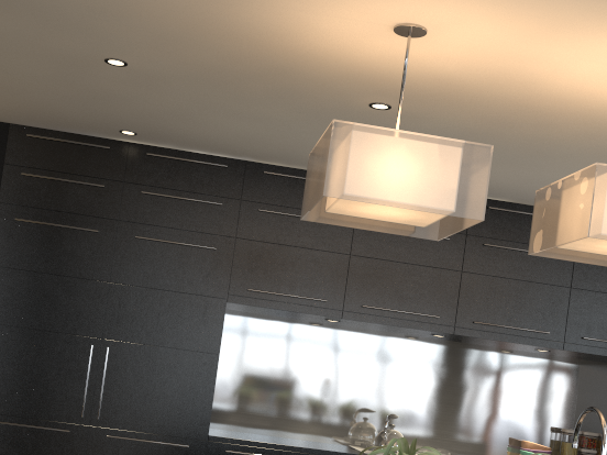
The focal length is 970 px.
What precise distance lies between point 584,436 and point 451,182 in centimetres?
402

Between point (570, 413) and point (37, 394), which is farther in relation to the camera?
point (570, 413)

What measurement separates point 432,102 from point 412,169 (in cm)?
125

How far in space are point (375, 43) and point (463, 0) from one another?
0.55m

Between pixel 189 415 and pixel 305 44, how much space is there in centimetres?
272

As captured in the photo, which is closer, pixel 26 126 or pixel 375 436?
pixel 26 126

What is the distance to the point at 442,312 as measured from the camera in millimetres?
6067

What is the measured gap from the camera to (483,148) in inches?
129

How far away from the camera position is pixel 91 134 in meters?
5.91

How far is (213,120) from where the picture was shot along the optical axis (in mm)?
5203

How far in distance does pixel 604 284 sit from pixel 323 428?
6.77 ft

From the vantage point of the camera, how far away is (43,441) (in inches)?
221

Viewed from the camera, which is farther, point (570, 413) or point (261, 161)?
point (570, 413)

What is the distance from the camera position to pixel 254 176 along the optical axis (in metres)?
6.02

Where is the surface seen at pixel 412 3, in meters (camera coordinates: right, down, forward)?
(0.36, -0.74, 3.36)

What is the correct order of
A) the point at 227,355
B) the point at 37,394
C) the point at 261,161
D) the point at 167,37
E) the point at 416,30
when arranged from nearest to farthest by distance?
the point at 416,30
the point at 167,37
the point at 37,394
the point at 261,161
the point at 227,355

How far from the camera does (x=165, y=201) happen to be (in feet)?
19.4

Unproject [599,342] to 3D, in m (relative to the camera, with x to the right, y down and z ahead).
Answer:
(1.88, 0.73, 6.18)

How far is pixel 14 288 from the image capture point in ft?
18.8

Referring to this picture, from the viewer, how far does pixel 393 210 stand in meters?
3.43

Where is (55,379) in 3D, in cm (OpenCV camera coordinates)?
(-148, 90, 568)

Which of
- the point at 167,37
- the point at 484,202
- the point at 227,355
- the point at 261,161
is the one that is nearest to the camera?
the point at 484,202

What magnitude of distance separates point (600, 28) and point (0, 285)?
3.79 meters
